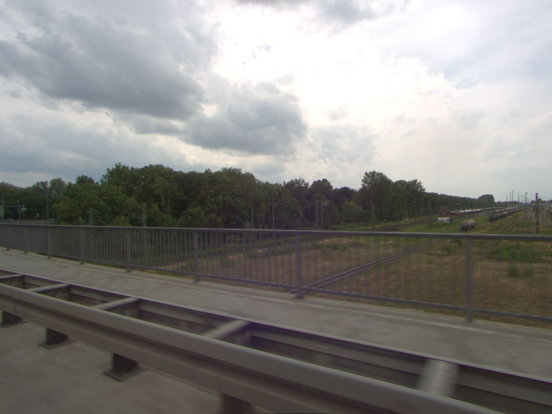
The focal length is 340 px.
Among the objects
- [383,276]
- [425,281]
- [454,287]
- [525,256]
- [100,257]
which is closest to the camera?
[100,257]

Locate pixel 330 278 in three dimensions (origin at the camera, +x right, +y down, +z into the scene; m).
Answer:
(8.07, 10.08, 49.27)

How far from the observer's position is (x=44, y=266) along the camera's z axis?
923cm

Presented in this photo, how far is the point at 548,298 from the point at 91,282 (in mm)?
42726

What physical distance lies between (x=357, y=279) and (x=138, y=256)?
1621 inches

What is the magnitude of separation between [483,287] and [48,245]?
43432 millimetres

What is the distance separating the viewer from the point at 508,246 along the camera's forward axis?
69.7m

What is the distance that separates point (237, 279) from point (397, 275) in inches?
910

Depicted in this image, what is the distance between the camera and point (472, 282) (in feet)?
138

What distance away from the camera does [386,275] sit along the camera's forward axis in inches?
1874

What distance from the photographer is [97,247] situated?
8.99 meters

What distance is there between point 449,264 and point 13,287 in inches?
2443

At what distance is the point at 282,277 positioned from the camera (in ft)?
159

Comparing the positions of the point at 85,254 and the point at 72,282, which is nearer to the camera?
the point at 72,282

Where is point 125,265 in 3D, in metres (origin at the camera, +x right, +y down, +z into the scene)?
(-3.46, 1.30, 8.06)

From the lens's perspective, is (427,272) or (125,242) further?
(427,272)

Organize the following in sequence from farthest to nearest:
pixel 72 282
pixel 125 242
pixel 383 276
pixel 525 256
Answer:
pixel 525 256 > pixel 383 276 > pixel 125 242 > pixel 72 282

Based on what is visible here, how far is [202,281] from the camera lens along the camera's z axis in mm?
47811

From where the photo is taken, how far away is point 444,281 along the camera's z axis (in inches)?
1709

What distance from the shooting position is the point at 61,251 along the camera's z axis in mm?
10467

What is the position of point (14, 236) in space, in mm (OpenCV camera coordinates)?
(-9978, 1087, 13652)

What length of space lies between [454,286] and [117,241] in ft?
138

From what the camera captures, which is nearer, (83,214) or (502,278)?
(502,278)
